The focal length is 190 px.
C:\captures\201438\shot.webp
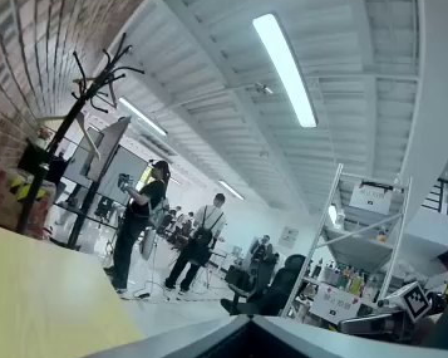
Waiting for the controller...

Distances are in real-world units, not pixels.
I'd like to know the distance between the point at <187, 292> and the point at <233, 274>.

208 cm or so.

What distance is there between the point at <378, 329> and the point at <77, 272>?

79 cm or so.

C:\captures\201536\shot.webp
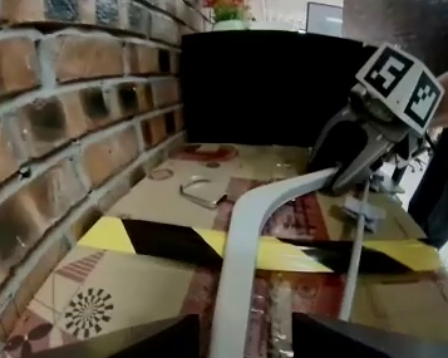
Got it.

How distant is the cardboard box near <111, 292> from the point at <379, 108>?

Roughly 33 cm in a straight line.

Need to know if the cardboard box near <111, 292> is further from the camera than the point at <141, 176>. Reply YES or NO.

NO

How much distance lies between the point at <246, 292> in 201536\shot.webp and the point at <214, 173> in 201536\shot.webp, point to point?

roughly 21 cm

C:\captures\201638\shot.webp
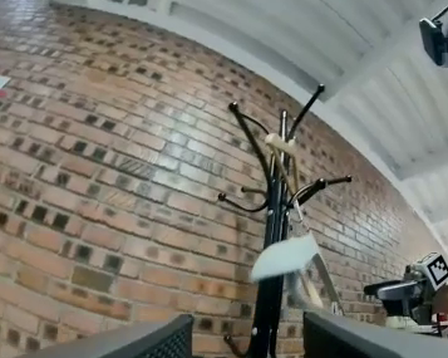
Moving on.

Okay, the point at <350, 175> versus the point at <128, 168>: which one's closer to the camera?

The point at <128, 168> is nearer the lens.

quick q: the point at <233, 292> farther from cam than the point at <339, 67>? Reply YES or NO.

NO

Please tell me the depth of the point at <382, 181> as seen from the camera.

Estimated at 151 cm.

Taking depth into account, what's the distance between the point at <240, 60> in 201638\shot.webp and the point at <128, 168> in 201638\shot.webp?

About 109 cm apart.

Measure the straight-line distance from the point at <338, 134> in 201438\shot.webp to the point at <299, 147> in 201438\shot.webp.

~77 cm

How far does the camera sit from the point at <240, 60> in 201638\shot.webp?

125 cm.

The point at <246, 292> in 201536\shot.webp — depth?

Depth: 9 cm.

